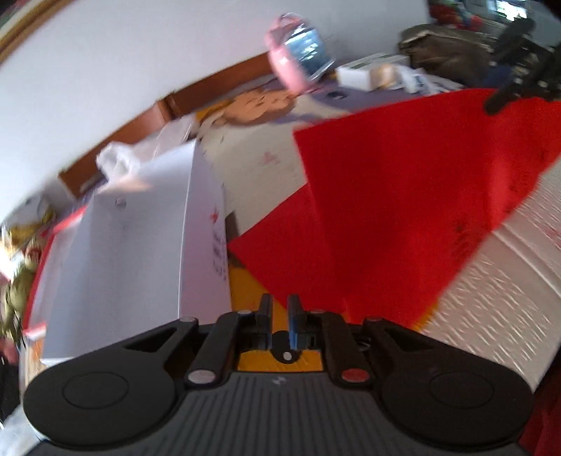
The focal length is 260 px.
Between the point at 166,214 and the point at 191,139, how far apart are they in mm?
270

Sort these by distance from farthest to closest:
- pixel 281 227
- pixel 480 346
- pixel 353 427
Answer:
pixel 281 227 > pixel 480 346 > pixel 353 427

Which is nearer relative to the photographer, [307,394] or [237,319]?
[307,394]

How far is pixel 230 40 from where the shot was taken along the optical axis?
637mm

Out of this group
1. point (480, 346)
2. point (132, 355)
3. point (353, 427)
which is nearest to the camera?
point (353, 427)

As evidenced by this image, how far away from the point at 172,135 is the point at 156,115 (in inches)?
7.55

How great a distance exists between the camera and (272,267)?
27.9cm

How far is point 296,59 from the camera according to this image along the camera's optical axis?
51.5cm

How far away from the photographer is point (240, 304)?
262 mm

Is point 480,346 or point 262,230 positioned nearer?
point 480,346

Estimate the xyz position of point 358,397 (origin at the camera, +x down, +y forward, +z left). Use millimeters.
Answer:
(37, 51, -19)

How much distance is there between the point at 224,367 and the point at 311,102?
0.578 m

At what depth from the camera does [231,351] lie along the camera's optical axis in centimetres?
7.5

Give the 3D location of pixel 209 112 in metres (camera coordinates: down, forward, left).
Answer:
(-0.347, 0.647, 0.192)

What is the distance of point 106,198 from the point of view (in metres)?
0.364

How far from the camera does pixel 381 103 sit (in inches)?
17.76

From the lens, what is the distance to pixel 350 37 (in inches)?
30.26

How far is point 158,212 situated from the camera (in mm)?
388

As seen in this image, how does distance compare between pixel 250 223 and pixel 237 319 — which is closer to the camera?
pixel 237 319

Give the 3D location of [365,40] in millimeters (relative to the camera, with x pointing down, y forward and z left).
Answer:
(-799, 794, -351)

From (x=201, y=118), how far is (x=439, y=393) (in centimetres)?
73.6

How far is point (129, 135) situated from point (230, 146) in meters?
0.404

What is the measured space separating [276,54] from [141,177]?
1.351 ft
